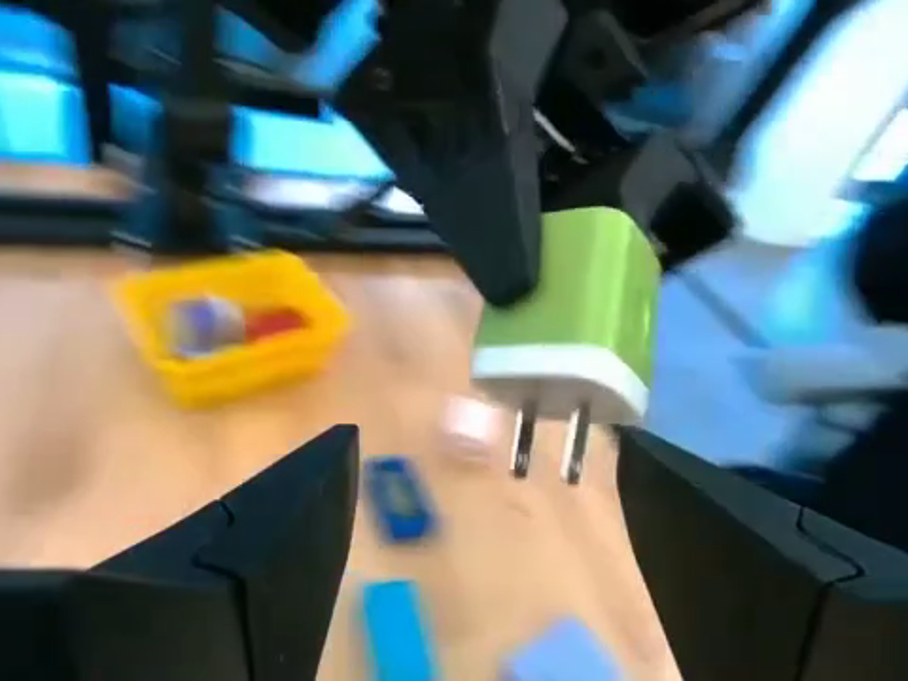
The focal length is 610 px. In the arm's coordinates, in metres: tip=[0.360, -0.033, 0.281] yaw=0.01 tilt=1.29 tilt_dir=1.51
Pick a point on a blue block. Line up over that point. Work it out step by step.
Blue block: at (396, 632)
Where the gripper would land: below the picture
Offset right in the picture ≈ 0.027 m
Offset up in the picture ≈ 0.113 m
Picture right, in the arm's axes = (cos(yaw), sin(yaw)) = (cos(0.01), sin(0.01)) = (1.000, 0.010)
Picture up, in the arm's axes = (-sin(yaw), cos(yaw)) = (-0.010, 1.000)
Move = offset right × picture right + offset up × picture up = 0.027 × (1.000, 0.010) + 0.113 × (-0.010, 1.000) = (0.026, 0.113) m
Target = tip + move = (0.360, -0.033) + (0.026, 0.113) = (0.386, 0.080) m
Length of the move = √(0.026² + 0.113²) = 0.116 m
Already lined up (within 0.02 m)? 0.116 ≥ 0.02, so no
